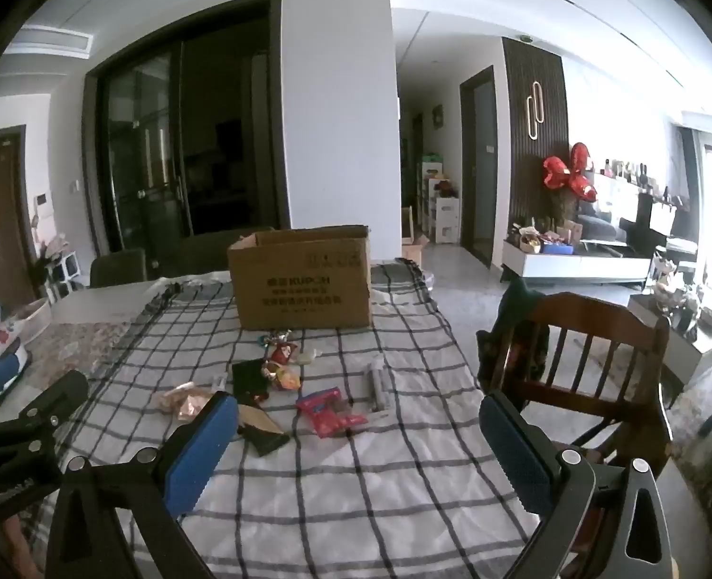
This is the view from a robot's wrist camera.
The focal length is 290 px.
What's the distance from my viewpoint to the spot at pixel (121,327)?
approx. 20.9 inches

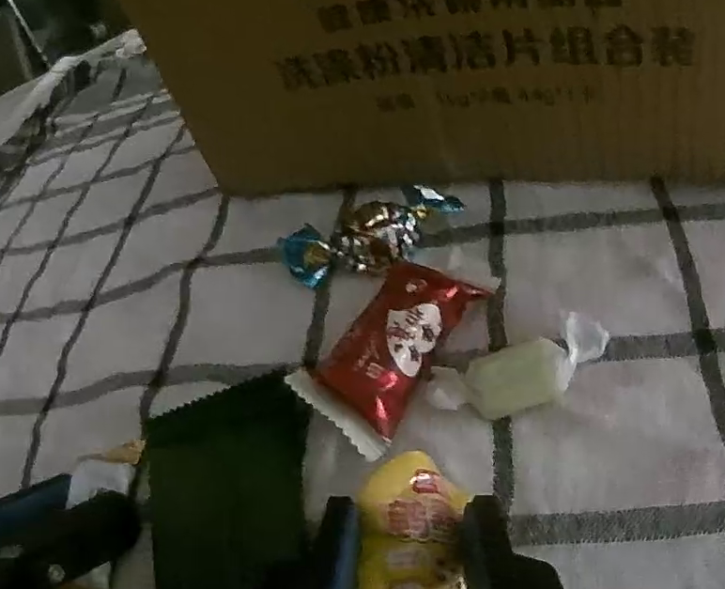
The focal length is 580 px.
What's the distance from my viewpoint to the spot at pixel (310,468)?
approx. 6.0 inches

